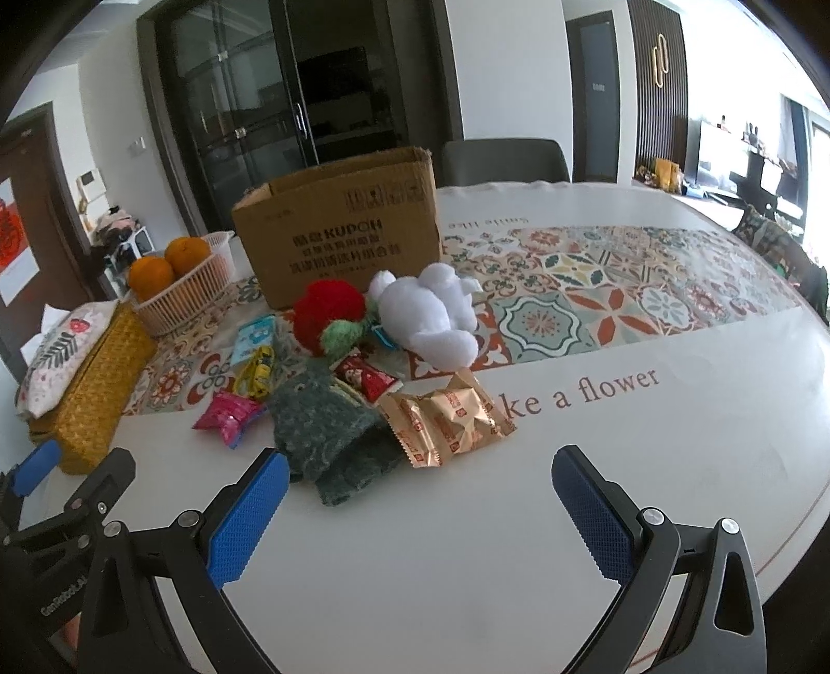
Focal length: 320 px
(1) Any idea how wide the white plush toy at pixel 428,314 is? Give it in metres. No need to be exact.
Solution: The white plush toy at pixel 428,314: about 0.09 m.
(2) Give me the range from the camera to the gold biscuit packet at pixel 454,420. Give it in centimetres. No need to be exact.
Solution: 21 cm, roughly.
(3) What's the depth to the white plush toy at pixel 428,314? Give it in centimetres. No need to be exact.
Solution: Roughly 27 cm.
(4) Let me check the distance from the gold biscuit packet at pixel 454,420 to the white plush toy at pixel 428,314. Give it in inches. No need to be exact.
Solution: 4 in or so.
